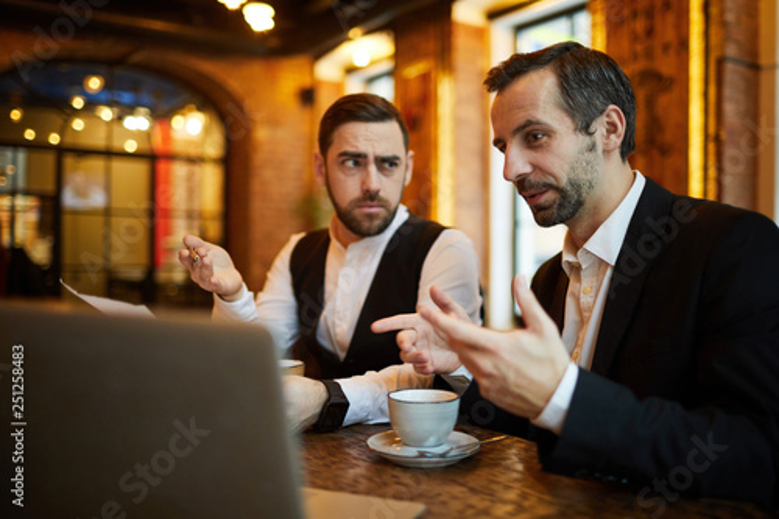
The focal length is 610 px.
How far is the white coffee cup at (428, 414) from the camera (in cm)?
99.0
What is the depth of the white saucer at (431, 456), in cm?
98.8
